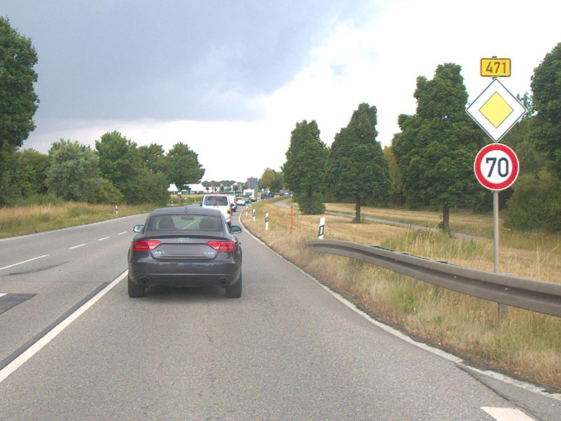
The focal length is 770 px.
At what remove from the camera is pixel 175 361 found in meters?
7.33

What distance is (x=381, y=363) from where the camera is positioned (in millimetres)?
7385

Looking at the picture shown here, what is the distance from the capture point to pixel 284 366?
23.9 ft

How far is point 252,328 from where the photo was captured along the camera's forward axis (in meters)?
9.35

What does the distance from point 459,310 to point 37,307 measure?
5858 millimetres

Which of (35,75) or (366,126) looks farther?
(366,126)

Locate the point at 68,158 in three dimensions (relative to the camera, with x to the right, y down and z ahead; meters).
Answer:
(-20.57, -4.80, 72.99)

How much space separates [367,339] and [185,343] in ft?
6.71

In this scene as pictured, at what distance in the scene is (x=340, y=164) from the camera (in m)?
68.3

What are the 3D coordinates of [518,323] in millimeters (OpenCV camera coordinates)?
(2378, 1079, 7882)

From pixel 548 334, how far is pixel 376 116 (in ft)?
206

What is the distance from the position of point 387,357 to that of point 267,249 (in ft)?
59.3

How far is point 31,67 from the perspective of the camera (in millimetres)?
36032

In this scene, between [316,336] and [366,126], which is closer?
[316,336]

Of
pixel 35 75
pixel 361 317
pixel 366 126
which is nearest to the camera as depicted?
pixel 361 317

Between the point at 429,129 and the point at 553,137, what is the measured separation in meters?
16.6

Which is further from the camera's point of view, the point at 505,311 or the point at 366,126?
the point at 366,126

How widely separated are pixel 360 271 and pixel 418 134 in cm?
3531

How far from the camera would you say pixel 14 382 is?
6.39 metres

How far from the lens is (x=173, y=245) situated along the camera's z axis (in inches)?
437

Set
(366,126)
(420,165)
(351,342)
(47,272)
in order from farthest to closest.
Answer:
(366,126) → (420,165) → (47,272) → (351,342)

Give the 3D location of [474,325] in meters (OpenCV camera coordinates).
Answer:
(2.15, 1.22, 8.73)

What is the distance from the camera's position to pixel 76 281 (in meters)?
14.5
